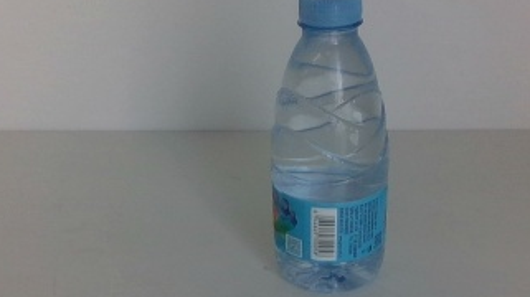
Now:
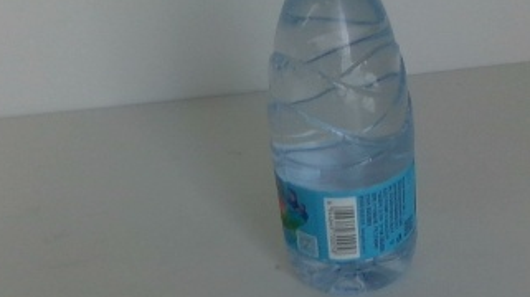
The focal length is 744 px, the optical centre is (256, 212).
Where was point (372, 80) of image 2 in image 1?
[358, 118]
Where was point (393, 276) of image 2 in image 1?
[362, 282]
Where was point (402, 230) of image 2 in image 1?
[372, 242]
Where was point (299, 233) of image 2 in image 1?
[288, 236]
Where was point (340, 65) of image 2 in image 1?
[335, 102]
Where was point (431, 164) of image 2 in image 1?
[402, 201]
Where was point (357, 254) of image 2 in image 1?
[334, 258]
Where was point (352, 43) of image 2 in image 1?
[345, 89]
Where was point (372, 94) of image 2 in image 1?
[357, 127]
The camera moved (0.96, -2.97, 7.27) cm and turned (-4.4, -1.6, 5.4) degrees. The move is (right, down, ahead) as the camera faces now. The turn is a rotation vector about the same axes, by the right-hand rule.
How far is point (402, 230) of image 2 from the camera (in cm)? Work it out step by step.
Same point in image 1: (372, 242)
Lens distortion: small
Corrected for the turn = (372, 242) rotated by (4.4, 1.6, -5.4) degrees = (393, 173)
Disparity in y = 173 - 230 = -57 px
Pixels from centre = 173 - 212 = -39 px
Depth = (focal length * move down - pixels from centre * move ahead) / disparity = (744 * (-2.97) - (-39) * 7.27) / (-57) = (-2209.68 - (-283.53)) / (-57) = -1926.15 / (-57) = 33.8 cm
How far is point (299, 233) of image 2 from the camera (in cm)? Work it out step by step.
Same point in image 1: (288, 236)
Lens distortion: small
Corrected for the turn = (288, 236) rotated by (4.4, 1.6, -5.4) degrees = (308, 175)
Disparity in y = 175 - 233 = -58 px
Pixels from centre = 175 - 212 = -37 px
Depth = (focal length * move down - pixels from centre * move ahead) / disparity = (744 * (-2.97) - (-37) * 7.27) / (-58) = (-2209.68 - (-268.99)) / (-58) = -1940.69 / (-58) = 33.5 cm
